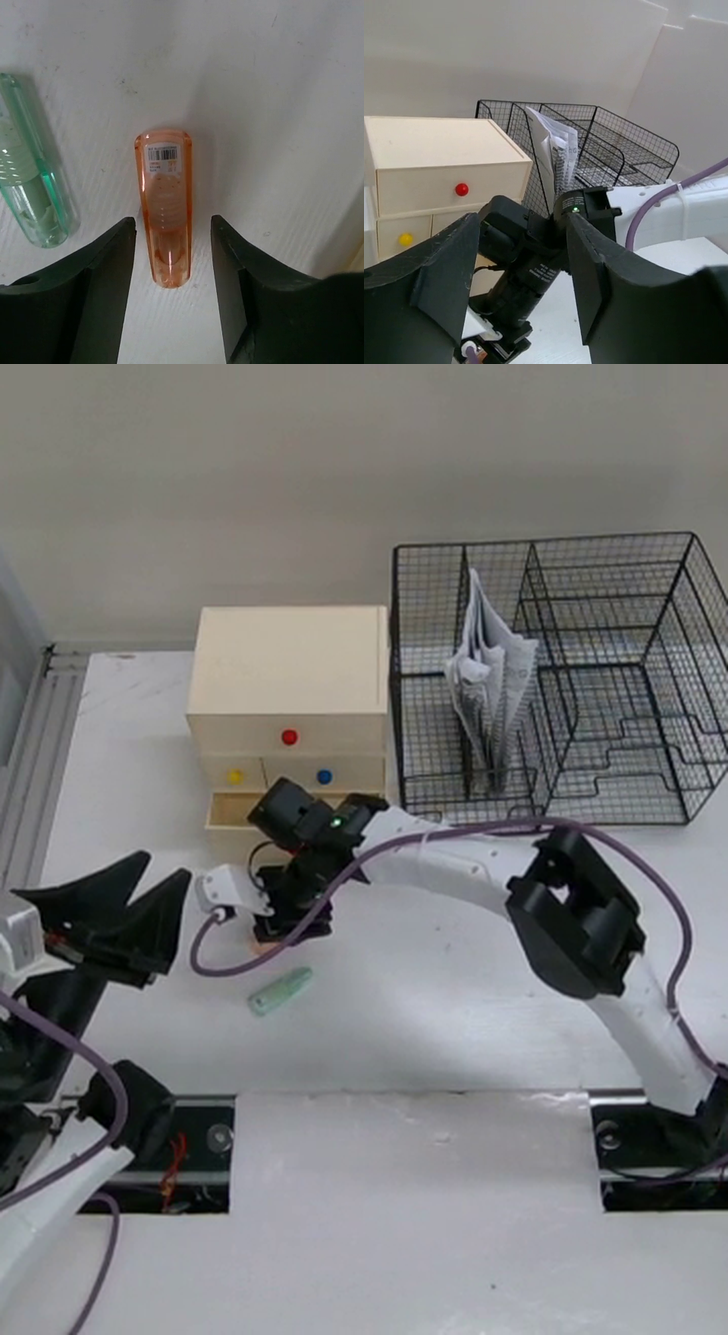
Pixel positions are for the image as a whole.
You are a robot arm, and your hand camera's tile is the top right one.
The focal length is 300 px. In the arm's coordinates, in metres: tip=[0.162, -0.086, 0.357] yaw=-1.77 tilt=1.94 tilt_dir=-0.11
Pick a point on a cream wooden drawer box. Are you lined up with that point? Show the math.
Cream wooden drawer box: pixel (439, 167)
Going straight down, the gripper lands at: (483, 358)
Offset right in the image ≈ -0.096 m
Offset up in the image ≈ 0.240 m
Image right, in the arm's axes = (cos(yaw), sin(yaw)) = (cos(-1.77), sin(-1.77)) = (-0.198, -0.980)
Image up, in the arm's axes = (-sin(yaw), cos(yaw)) = (0.980, -0.198)
Move = offset right × image right + offset up × image up = -0.096 × (-0.198, -0.980) + 0.240 × (0.980, -0.198) = (0.254, 0.047) m
Goal = tip + move = (0.162, -0.086) + (0.254, 0.047) = (0.416, -0.039) m
Distance to move = √(0.254² + 0.047²) = 0.258 m
Lined up (within 0.02 m)? 0.258 ≥ 0.02, so no
